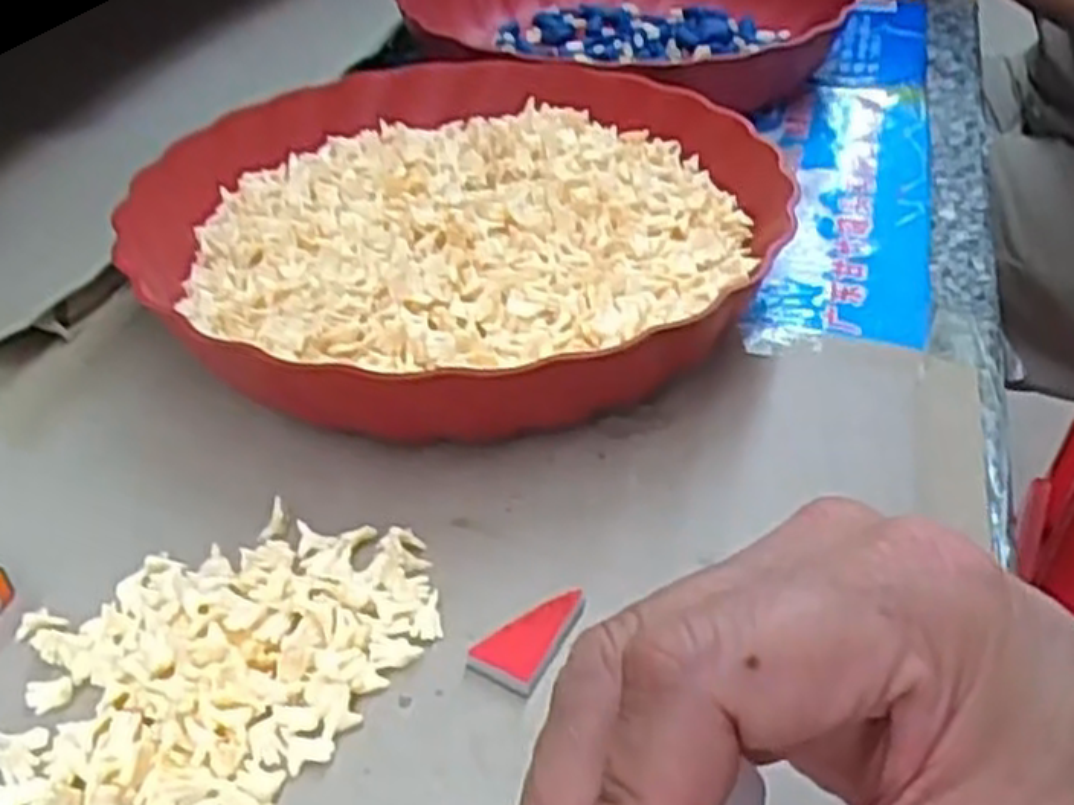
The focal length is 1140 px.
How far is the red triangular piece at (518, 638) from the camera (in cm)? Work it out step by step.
Edges: (578, 588), (513, 692)
Physical size: about 3.3 cm
Size in the image = sqrt((578 - 513)^2 + (692 - 588)^2) = 123 px
Depth = focal length * physical size / size in the image = 1140 * 3.3 / 123 = 30.6 cm
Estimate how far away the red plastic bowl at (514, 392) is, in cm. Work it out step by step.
Edges: (112, 222), (796, 222)
Physical size: about 26.7 cm
Size in the image = 796 - 112 = 684 px
Depth = focal length * physical size / size in the image = 1140 * 26.7 / 684 = 44.5 cm
